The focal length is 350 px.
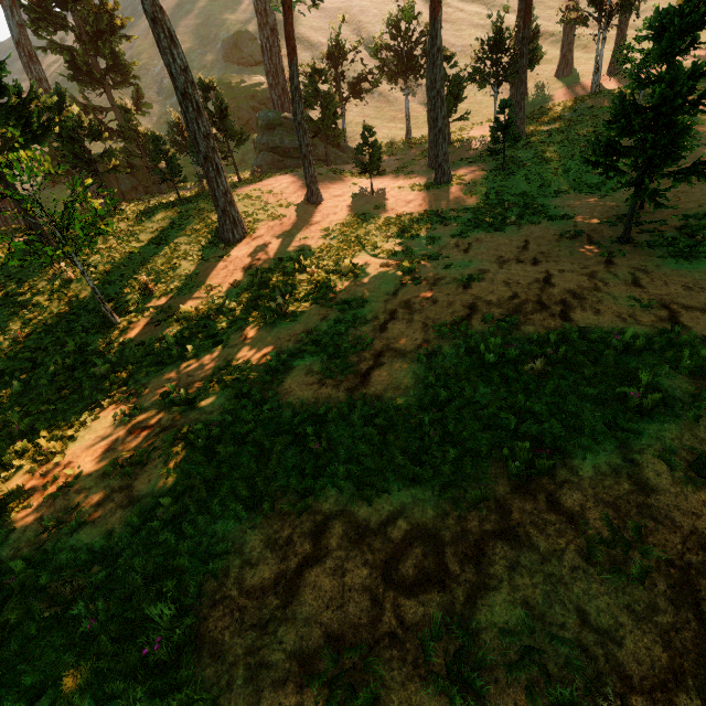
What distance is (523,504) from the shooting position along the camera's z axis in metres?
4.70

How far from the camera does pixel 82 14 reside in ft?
90.3

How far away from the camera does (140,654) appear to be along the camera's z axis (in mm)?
4168

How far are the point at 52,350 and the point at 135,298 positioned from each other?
3223 millimetres

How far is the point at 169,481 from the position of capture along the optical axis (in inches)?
252

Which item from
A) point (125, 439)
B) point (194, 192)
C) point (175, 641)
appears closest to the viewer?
point (175, 641)

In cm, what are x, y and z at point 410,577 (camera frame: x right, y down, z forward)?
(70, 273, 429)

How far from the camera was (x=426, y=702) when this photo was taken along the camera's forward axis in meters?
3.42

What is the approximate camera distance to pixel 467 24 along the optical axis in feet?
144

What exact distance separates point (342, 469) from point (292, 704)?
9.03ft

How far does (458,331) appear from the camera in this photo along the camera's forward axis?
8297 mm

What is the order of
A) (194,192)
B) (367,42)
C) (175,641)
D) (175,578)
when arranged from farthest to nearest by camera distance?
(367,42), (194,192), (175,578), (175,641)

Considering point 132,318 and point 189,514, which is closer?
point 189,514

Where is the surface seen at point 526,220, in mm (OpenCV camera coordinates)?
(7833, -5993, 15914)

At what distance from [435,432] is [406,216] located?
1510 cm

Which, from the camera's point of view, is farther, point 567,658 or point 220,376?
point 220,376

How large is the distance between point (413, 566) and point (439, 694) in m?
1.16

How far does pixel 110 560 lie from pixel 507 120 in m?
24.0

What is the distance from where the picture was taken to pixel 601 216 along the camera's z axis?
48.5 ft

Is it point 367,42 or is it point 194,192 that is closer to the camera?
point 194,192

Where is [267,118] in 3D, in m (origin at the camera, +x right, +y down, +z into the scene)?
(-6.77, -18.56, 27.95)

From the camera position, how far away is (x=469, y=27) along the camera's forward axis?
43562 millimetres

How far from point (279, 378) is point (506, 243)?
1088cm
